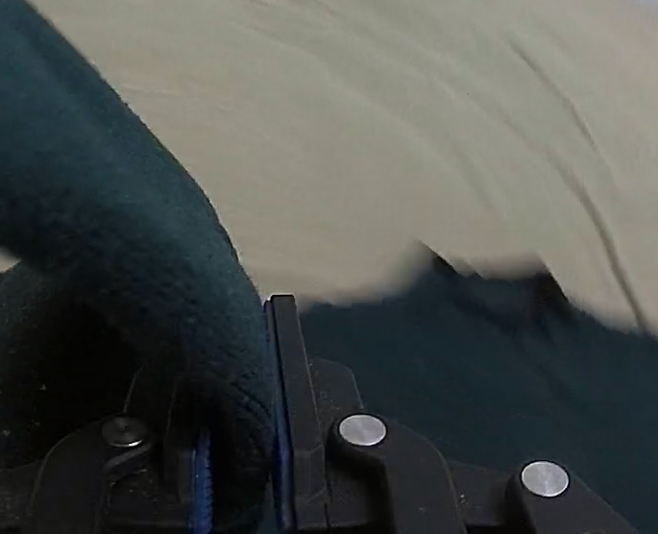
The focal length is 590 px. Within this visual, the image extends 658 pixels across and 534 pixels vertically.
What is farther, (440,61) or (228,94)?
(440,61)

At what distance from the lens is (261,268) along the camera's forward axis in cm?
29.2

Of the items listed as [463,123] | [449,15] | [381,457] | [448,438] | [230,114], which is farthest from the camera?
[449,15]

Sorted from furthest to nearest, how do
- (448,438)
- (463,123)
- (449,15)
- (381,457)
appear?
(449,15) → (463,123) → (448,438) → (381,457)

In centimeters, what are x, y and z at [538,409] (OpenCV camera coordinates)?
(10.7, 7.4, 28.6)

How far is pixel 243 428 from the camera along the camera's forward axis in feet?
0.300

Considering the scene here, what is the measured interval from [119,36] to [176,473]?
376 mm

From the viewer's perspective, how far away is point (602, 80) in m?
0.736

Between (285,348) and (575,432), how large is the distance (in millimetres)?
232

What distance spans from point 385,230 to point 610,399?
0.167 metres

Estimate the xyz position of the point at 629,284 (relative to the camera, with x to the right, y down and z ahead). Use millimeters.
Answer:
(231, 21, 419)

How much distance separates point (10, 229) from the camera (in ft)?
0.231

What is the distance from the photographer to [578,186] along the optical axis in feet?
1.612

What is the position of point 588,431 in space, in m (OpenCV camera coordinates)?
(0.137, 0.090, 0.286)

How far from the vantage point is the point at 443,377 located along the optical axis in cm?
28.2

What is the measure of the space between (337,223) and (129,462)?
0.875 ft

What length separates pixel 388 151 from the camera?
16.10 inches

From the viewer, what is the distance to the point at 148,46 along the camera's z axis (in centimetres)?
38.4

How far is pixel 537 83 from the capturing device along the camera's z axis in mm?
635

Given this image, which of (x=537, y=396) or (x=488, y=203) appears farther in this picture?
(x=488, y=203)

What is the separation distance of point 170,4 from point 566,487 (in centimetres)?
46.5

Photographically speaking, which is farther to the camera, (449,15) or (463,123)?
(449,15)

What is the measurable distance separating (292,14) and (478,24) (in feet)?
0.996
